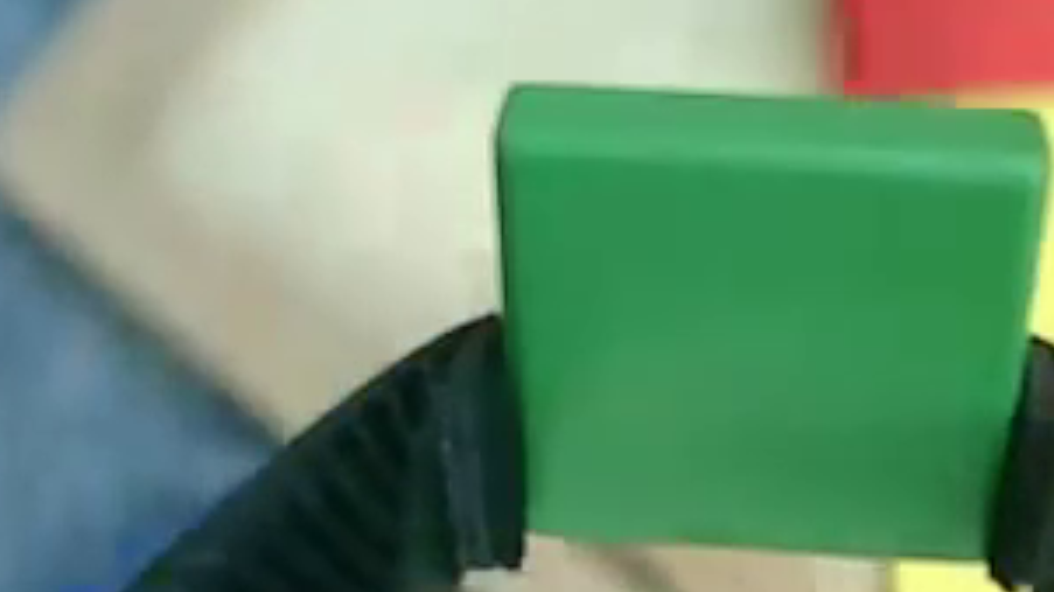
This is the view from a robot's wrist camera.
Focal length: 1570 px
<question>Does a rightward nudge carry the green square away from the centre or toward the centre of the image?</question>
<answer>away from the centre</answer>
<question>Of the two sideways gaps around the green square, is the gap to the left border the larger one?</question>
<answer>yes</answer>
